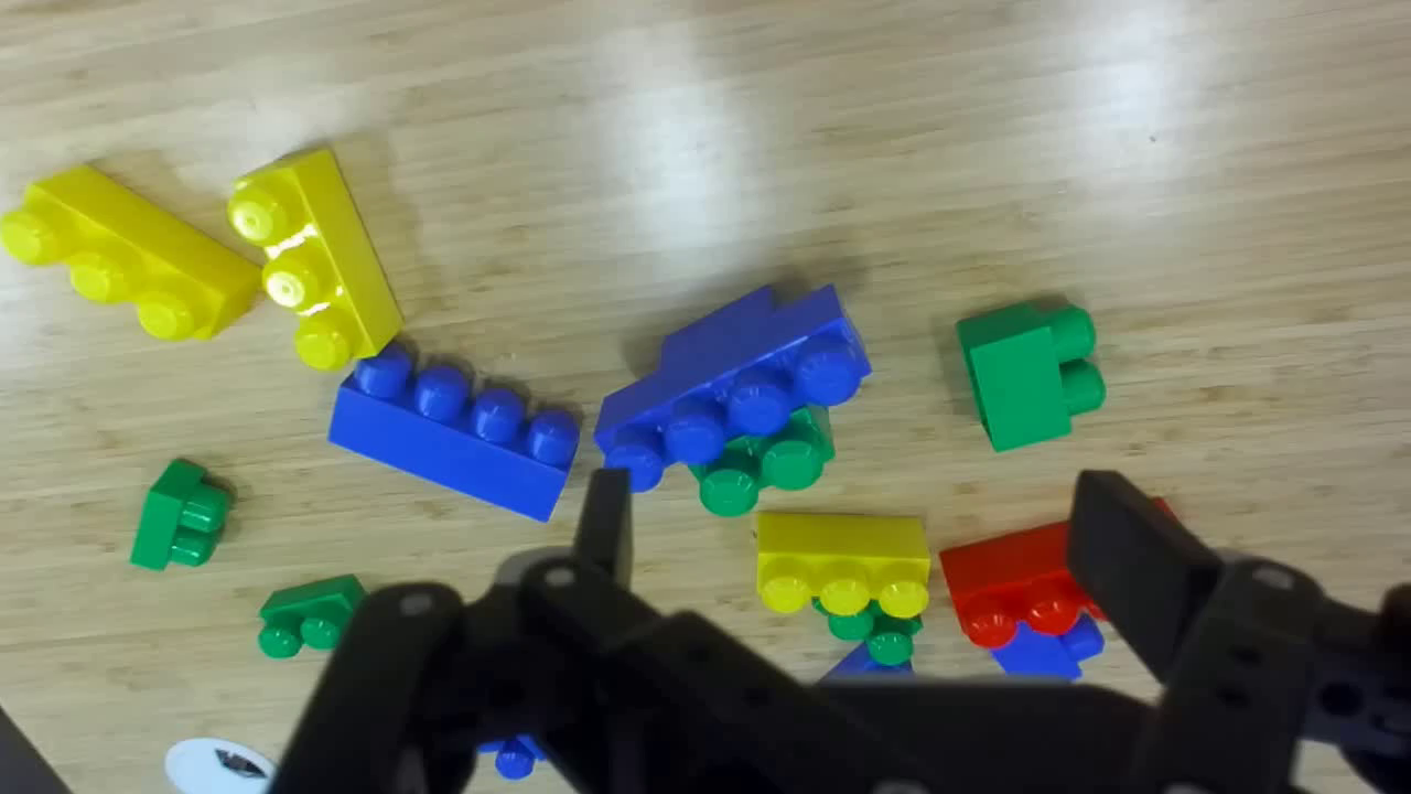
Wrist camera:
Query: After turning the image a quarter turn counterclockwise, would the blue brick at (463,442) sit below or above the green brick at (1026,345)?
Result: Below
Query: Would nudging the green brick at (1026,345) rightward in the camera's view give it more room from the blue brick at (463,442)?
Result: Yes
